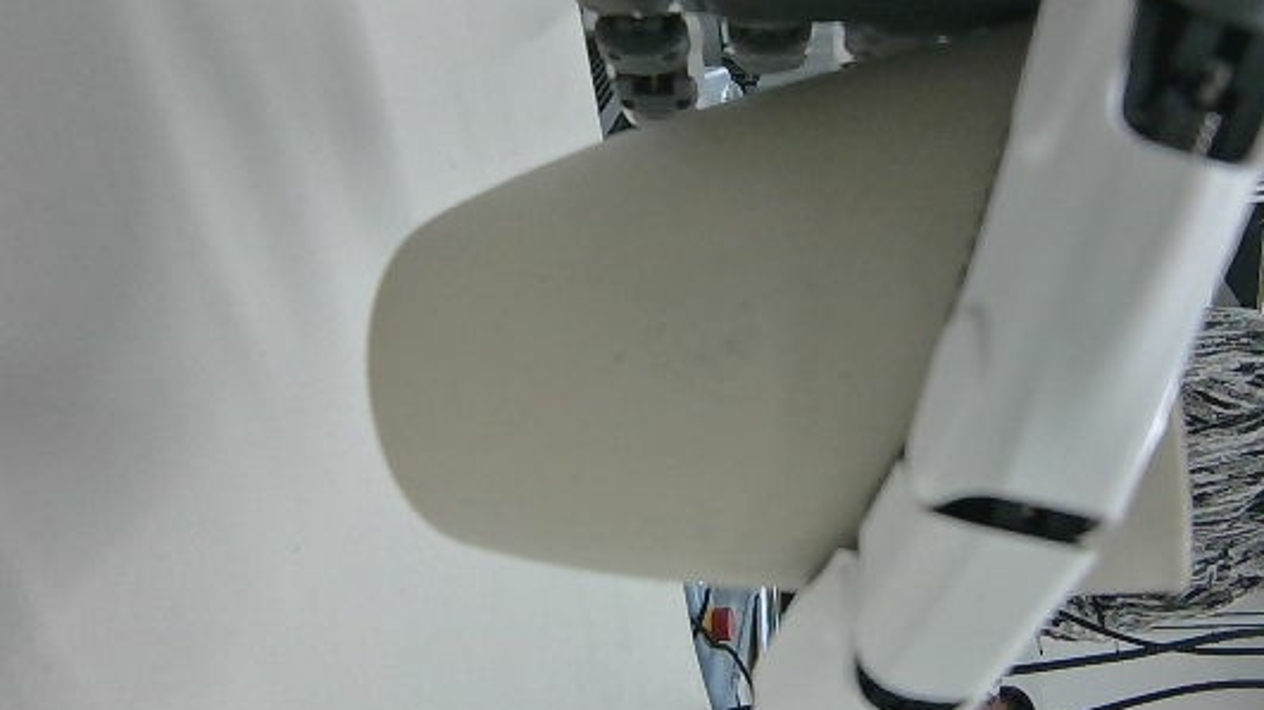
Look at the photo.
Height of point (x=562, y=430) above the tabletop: 11 cm
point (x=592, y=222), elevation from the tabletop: 12 cm
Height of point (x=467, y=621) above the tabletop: 0 cm
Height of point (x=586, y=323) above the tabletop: 12 cm
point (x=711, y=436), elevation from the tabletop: 13 cm
